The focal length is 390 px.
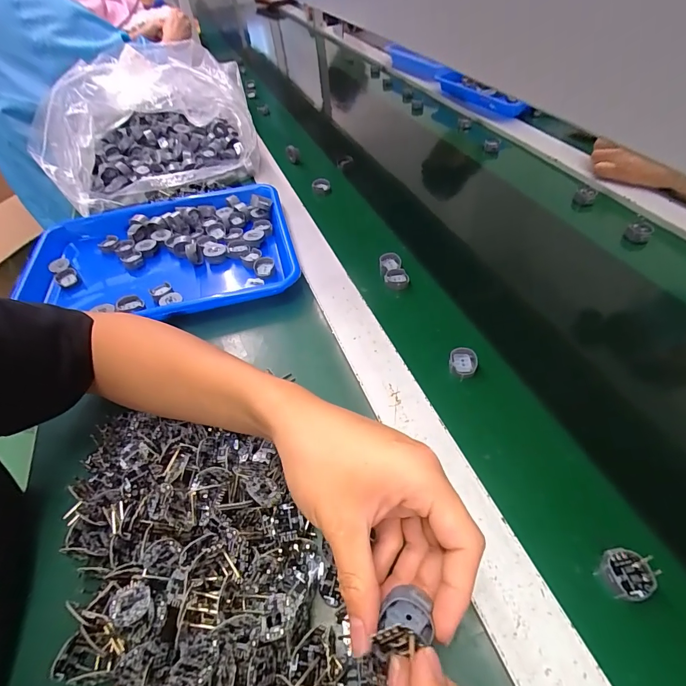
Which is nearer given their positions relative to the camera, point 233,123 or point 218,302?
point 218,302

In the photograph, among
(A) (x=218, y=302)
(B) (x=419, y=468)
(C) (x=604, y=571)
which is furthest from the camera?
(A) (x=218, y=302)

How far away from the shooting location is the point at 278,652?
0.751 feet

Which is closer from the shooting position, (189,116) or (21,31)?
(189,116)

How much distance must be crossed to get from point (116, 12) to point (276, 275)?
145.9 centimetres

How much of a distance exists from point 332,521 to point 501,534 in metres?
0.149

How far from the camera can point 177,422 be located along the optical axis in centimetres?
31.8

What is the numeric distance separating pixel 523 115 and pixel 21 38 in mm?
996

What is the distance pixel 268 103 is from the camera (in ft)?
2.864

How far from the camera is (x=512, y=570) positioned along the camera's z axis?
0.258 m

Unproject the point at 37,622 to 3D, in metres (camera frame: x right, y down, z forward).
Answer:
(-0.205, 0.187, 0.259)

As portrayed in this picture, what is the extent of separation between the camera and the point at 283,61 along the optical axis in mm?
1822

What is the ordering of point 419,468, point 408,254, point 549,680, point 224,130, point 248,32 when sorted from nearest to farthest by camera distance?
point 419,468, point 549,680, point 408,254, point 224,130, point 248,32

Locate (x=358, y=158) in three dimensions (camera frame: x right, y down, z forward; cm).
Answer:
(4.7, -57.3, 119.7)

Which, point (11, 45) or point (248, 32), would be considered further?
point (248, 32)

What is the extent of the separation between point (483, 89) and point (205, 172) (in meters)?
0.575

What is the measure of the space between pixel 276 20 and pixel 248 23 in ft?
1.520

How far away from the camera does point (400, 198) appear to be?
3.545ft

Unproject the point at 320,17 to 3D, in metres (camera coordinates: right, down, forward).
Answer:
(-0.067, -0.951, 1.126)

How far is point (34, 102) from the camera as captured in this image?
81.0cm

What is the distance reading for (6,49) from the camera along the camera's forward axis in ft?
2.551

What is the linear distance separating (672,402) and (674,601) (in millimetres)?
861

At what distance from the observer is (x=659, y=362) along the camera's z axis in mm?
920
